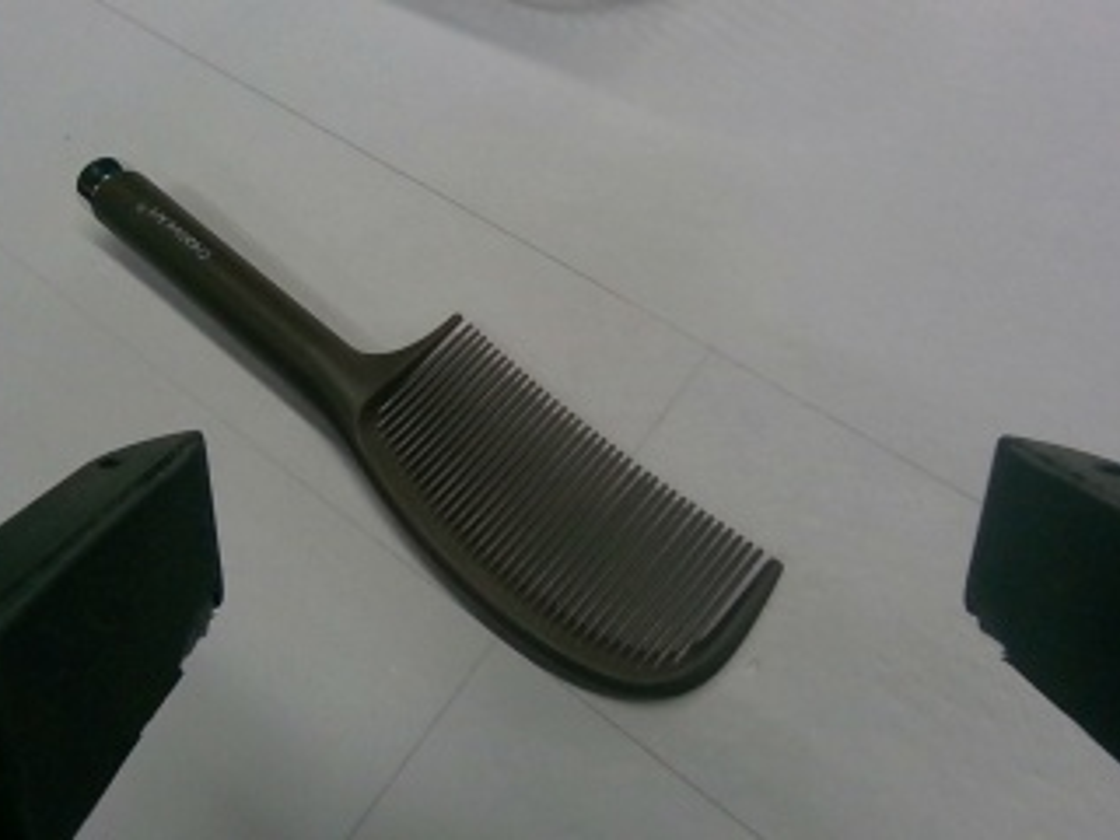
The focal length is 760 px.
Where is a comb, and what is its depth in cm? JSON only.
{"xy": [621, 586], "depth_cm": 18.0}
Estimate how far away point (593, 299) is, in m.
0.213
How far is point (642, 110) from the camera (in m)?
0.239
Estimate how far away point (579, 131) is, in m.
0.238
